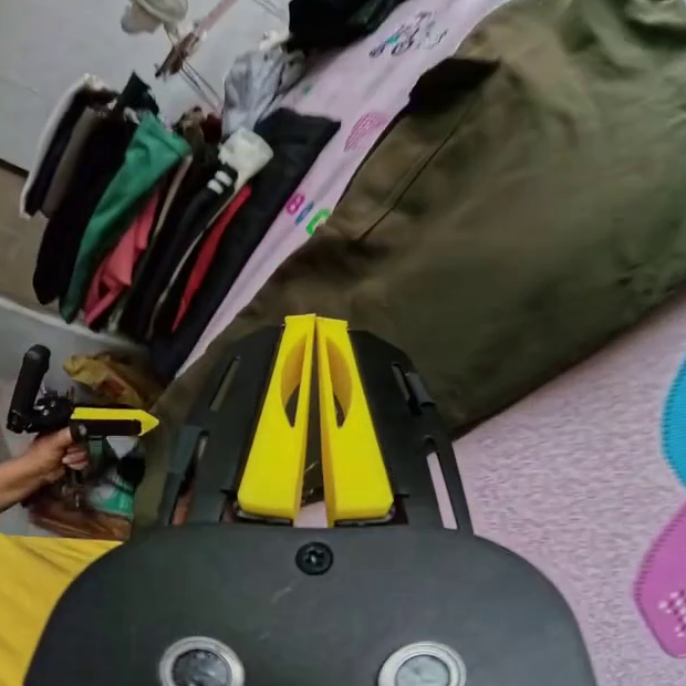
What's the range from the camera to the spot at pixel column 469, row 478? 22.9 cm.
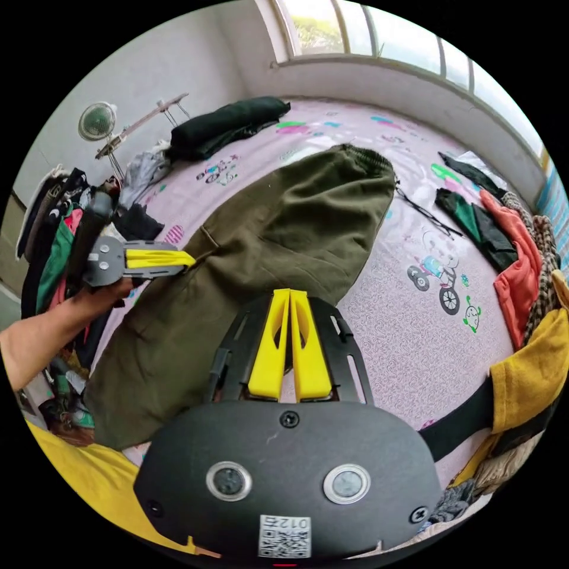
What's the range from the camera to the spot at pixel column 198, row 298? 28.7 cm.
